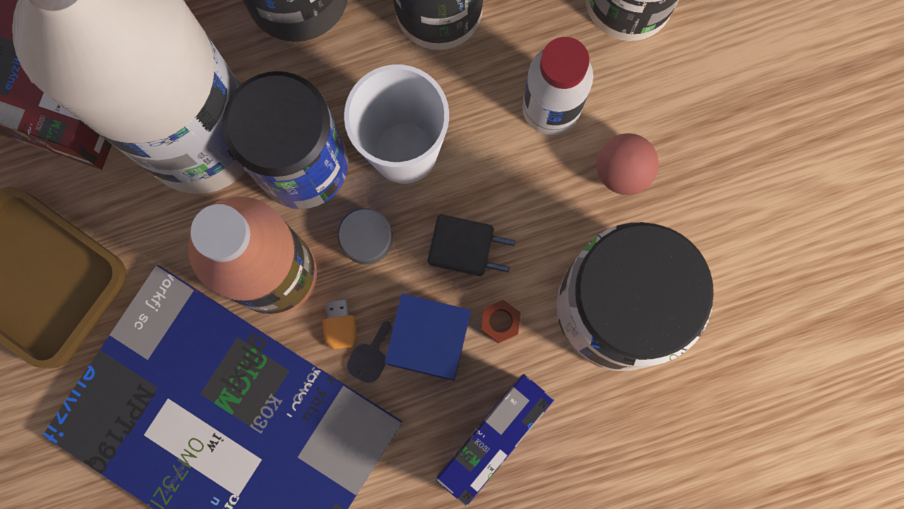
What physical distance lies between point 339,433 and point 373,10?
0.998 ft

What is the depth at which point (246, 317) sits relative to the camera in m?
0.803

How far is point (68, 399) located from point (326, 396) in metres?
0.177

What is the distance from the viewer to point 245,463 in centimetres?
77.8

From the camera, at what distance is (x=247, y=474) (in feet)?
2.549

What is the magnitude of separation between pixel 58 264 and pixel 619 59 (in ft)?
1.392

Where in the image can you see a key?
(369, 357)

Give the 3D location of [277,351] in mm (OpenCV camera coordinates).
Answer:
(-120, 67, 788)

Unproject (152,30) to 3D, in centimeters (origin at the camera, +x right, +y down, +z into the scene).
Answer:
(-15.0, -11.2, 57.2)

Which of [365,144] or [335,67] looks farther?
[335,67]

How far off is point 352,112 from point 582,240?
193mm

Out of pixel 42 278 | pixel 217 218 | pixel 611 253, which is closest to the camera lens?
pixel 217 218

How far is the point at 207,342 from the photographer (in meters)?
0.789

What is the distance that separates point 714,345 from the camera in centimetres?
79.7

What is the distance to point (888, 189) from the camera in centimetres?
81.1

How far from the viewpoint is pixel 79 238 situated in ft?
2.607

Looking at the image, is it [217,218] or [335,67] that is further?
[335,67]

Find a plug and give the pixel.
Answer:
[464,246]

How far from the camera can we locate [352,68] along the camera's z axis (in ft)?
2.712
